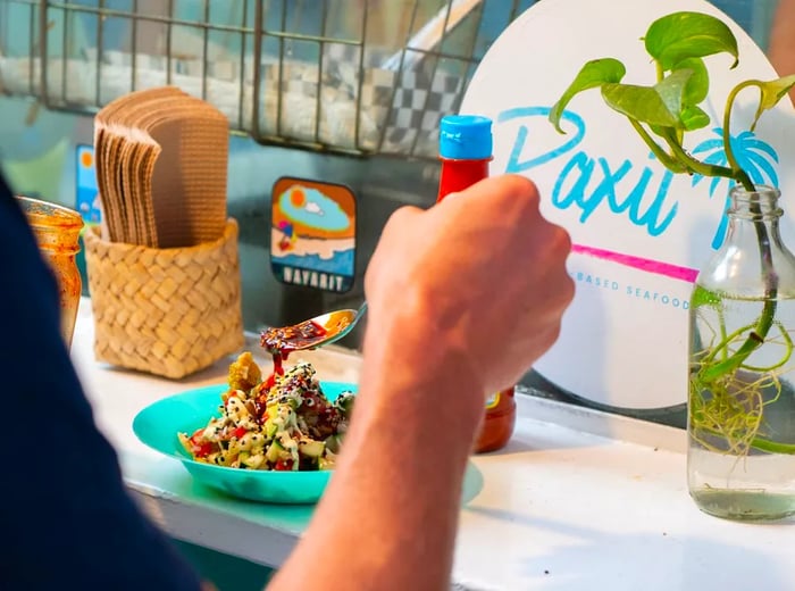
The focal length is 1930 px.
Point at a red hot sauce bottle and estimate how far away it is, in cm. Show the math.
Location: (457, 179)
Opposite edges: (459, 115), (500, 447)
Apparent span = √((500 − 459)² + (447 − 115)²) = 335 px
Physical span ≈ 21.9 cm
Distance = focal length × physical span ÷ apparent span = 1930 × 21.9 ÷ 335 = 126.2 cm
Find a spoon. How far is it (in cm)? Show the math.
Location: (311, 332)
Opposite edges: (262, 347), (366, 310)
Apparent span = √((366 − 262)² + (347 − 310)²) = 110 px
Physical span ≈ 7.6 cm
Distance = focal length × physical span ÷ apparent span = 1930 × 7.6 ÷ 110 = 133.3 cm
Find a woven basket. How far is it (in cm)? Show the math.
Location: (165, 304)
Opposite edges: (91, 298), (240, 309)
Apparent span = √((240 − 91)² + (309 − 298)²) = 149 px
Physical span ≈ 11.2 cm
Distance = focal length × physical span ÷ apparent span = 1930 × 11.2 ÷ 149 = 145.1 cm
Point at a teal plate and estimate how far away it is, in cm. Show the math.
Location: (242, 481)
Opposite edges: (133, 423), (467, 501)
Apparent span = √((467 − 133)² + (501 − 423)²) = 343 px
Physical span ≈ 23.0 cm
Distance = focal length × physical span ÷ apparent span = 1930 × 23.0 ÷ 343 = 129.4 cm
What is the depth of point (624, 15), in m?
1.32
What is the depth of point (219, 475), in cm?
123.2
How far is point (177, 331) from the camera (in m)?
1.45
